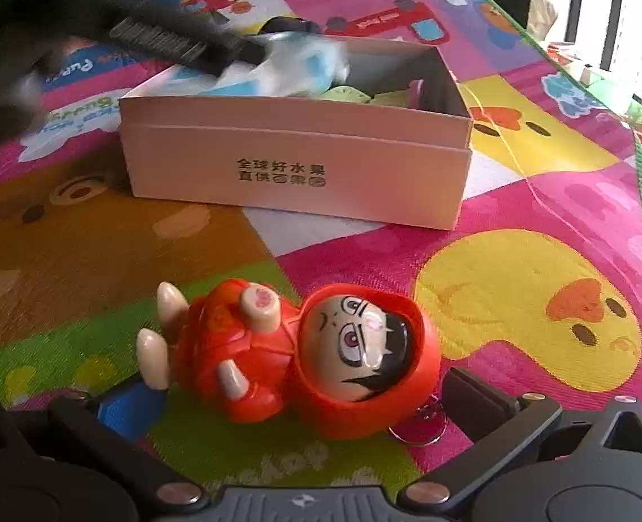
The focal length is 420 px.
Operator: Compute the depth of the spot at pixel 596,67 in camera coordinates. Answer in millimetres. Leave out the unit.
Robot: 2334
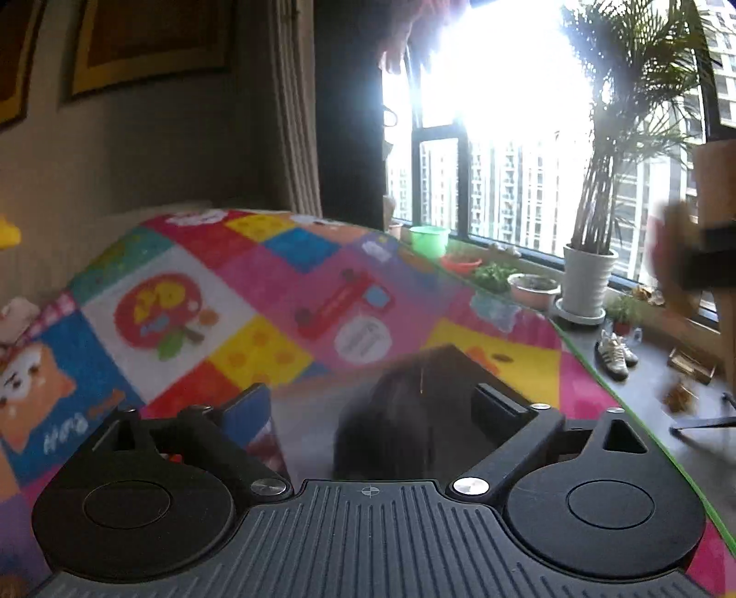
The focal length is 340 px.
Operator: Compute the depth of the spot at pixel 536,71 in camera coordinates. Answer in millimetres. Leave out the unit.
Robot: 1727
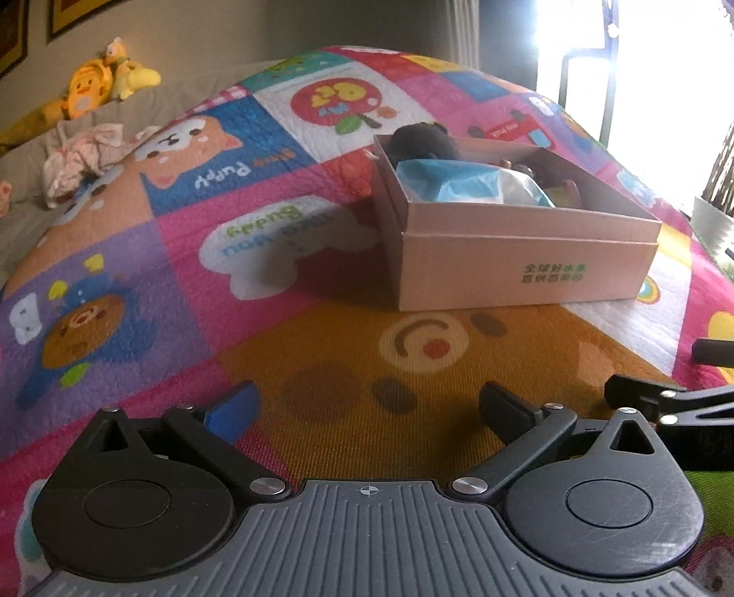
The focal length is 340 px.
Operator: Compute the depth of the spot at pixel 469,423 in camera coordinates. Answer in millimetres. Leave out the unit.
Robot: 144
